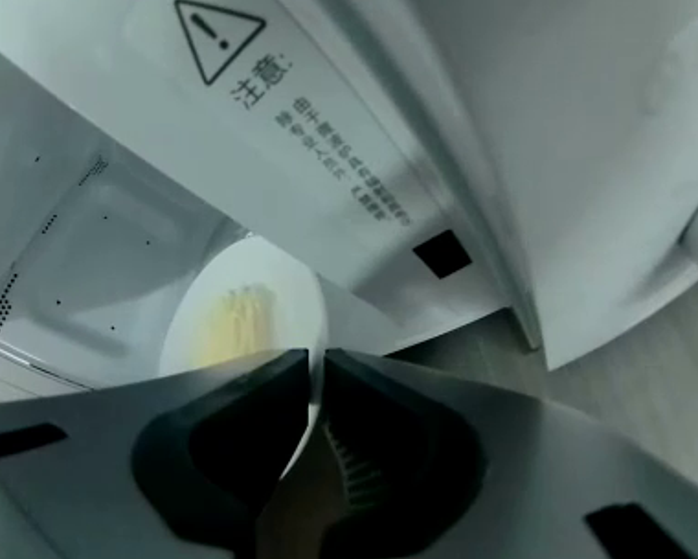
(1) Straight-line distance, the spot at pixel (x=89, y=190) to the spot at pixel (x=236, y=205)? Use inches.
Solution: 13.8in
(2) Depth to the spot at pixel (x=236, y=205), please. Use inches.
Solution: 3.2in
(3) Tell me how much more distant the spot at pixel (x=133, y=208) is than the spot at pixel (x=89, y=190). Use inches.
Solution: 2.3in
